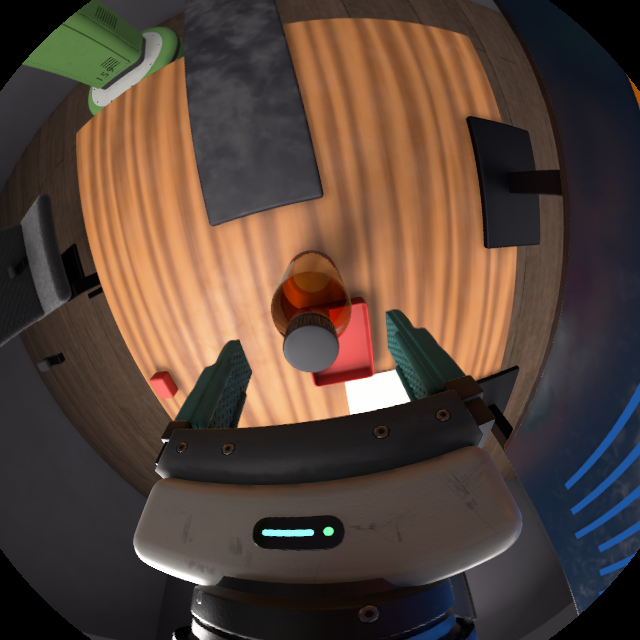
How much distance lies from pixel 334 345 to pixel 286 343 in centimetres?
2.9

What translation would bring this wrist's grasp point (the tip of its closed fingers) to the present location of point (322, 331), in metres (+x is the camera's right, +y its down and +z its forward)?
(0.005, -0.009, -0.013)

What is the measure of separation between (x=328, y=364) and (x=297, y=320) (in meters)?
0.034

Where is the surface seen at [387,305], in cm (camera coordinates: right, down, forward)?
(10.2, -2.2, 35.0)

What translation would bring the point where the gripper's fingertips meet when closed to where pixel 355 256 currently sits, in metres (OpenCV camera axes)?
(0.053, -0.104, 0.165)

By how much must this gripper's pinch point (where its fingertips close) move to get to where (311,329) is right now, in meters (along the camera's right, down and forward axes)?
(-0.001, -0.010, -0.014)

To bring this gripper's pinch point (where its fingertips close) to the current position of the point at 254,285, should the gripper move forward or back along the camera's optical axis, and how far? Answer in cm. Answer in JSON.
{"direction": "forward", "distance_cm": 17.8}

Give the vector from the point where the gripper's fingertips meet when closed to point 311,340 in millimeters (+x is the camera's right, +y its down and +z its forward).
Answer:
(-2, -3, -11)

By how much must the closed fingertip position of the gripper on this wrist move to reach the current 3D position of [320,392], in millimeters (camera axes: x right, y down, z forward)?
(4, 116, 263)

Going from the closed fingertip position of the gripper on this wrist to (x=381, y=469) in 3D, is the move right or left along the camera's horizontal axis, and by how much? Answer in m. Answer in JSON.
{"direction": "right", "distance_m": 0.018}

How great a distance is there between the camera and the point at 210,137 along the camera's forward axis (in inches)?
8.95

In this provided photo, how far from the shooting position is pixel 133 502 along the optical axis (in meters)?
2.171

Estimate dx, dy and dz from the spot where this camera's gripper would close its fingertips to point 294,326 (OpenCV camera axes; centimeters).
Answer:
(-1.2, -1.2, -0.9)

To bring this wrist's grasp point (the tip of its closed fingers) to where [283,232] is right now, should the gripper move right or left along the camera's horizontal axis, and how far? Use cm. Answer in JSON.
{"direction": "left", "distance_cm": 4.6}

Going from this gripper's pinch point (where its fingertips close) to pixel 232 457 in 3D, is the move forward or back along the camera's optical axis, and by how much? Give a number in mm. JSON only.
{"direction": "back", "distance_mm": 98}

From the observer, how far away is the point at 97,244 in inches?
11.06

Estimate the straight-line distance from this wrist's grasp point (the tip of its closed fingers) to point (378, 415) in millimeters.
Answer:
94

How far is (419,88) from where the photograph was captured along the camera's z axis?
20.6cm

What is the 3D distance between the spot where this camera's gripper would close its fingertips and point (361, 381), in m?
0.275

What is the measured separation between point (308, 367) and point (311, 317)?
0.106 ft
